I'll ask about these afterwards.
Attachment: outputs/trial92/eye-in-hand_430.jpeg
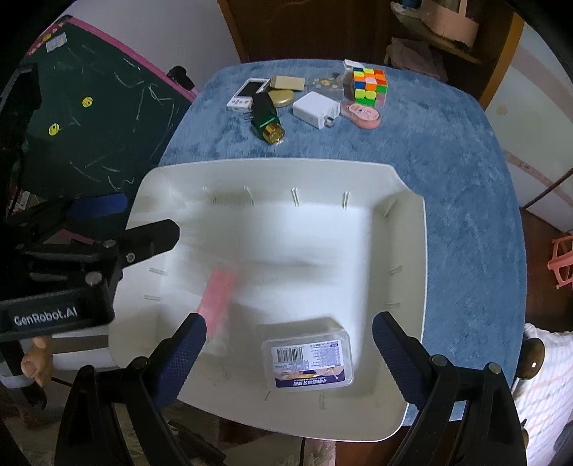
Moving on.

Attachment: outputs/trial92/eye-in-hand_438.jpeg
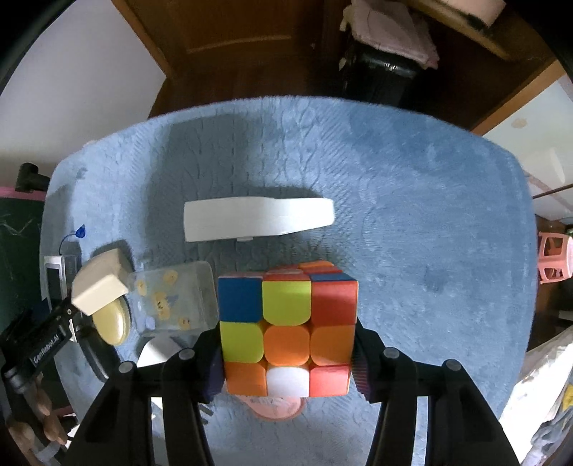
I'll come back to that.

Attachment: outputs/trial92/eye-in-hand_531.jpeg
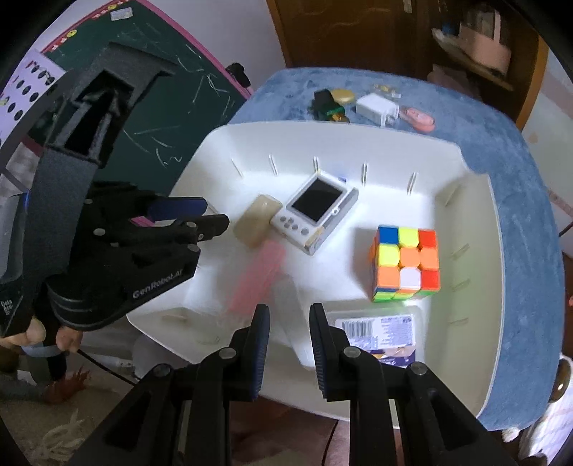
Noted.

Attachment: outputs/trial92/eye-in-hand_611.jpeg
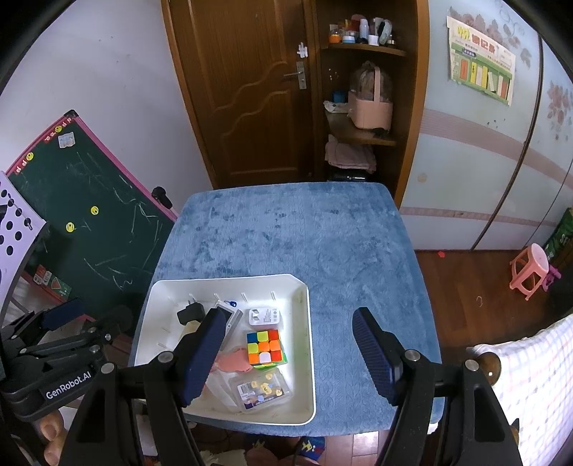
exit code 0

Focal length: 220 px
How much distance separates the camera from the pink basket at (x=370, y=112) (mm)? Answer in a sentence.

The pink basket at (x=370, y=112) has a depth from the camera of 761 millimetres.

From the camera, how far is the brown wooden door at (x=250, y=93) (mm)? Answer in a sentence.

Judging by eye, the brown wooden door at (x=250, y=93) is 1094 millimetres from the camera.

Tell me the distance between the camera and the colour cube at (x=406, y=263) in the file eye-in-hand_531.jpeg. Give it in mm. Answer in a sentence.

The colour cube at (x=406, y=263) in the file eye-in-hand_531.jpeg has a depth from the camera of 155 millimetres.

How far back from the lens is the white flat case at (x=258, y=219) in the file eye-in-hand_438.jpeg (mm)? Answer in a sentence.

The white flat case at (x=258, y=219) in the file eye-in-hand_438.jpeg lies at roughly 102 millimetres from the camera.

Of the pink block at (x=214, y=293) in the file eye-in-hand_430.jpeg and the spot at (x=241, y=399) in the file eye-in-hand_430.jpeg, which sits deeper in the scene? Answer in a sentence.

Of the pink block at (x=214, y=293) in the file eye-in-hand_430.jpeg and the spot at (x=241, y=399) in the file eye-in-hand_430.jpeg, the more remote from the camera is the pink block at (x=214, y=293) in the file eye-in-hand_430.jpeg.

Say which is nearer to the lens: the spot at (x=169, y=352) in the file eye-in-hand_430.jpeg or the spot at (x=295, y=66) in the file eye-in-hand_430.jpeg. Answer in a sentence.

Depth-wise, of the spot at (x=169, y=352) in the file eye-in-hand_430.jpeg and the spot at (x=295, y=66) in the file eye-in-hand_430.jpeg, the nearer is the spot at (x=169, y=352) in the file eye-in-hand_430.jpeg.

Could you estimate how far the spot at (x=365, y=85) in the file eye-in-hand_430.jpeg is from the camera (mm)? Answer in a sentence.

The spot at (x=365, y=85) in the file eye-in-hand_430.jpeg is at a depth of 256 millimetres.

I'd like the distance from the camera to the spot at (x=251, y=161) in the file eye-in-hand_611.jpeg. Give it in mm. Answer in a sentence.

The z-distance from the camera to the spot at (x=251, y=161) in the file eye-in-hand_611.jpeg is 1516 millimetres.

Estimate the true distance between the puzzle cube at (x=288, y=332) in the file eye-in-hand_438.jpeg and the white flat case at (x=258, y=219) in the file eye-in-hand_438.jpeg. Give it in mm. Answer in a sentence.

As the crow flies, the puzzle cube at (x=288, y=332) in the file eye-in-hand_438.jpeg to the white flat case at (x=258, y=219) in the file eye-in-hand_438.jpeg is 53 millimetres.

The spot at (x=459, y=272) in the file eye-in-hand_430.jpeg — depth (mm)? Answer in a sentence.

Judging by eye, the spot at (x=459, y=272) in the file eye-in-hand_430.jpeg is 216 millimetres from the camera.

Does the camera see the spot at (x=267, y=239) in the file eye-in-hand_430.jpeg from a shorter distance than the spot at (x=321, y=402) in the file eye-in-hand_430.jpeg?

no

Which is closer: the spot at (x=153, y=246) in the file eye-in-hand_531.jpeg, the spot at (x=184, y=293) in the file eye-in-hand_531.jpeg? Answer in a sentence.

Of the spot at (x=153, y=246) in the file eye-in-hand_531.jpeg and the spot at (x=184, y=293) in the file eye-in-hand_531.jpeg, the camera is closer to the spot at (x=153, y=246) in the file eye-in-hand_531.jpeg.

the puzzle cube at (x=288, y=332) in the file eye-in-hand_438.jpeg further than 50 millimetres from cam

yes

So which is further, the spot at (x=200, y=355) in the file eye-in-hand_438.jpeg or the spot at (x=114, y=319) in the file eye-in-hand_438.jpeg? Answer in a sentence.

Checking the spot at (x=200, y=355) in the file eye-in-hand_438.jpeg against the spot at (x=114, y=319) in the file eye-in-hand_438.jpeg, the farther from the camera turns out to be the spot at (x=114, y=319) in the file eye-in-hand_438.jpeg.

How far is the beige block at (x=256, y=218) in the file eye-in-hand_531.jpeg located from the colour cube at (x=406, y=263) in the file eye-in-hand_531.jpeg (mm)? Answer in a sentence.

Measured point to point, the beige block at (x=256, y=218) in the file eye-in-hand_531.jpeg and the colour cube at (x=406, y=263) in the file eye-in-hand_531.jpeg are 150 millimetres apart.

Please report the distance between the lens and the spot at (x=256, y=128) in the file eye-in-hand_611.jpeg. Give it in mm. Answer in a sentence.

The depth of the spot at (x=256, y=128) in the file eye-in-hand_611.jpeg is 1301 millimetres.

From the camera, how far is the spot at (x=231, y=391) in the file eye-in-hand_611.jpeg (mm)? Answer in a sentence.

Seen from the camera, the spot at (x=231, y=391) in the file eye-in-hand_611.jpeg lies at a depth of 308 millimetres.

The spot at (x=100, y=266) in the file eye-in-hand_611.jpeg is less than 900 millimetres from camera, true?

yes

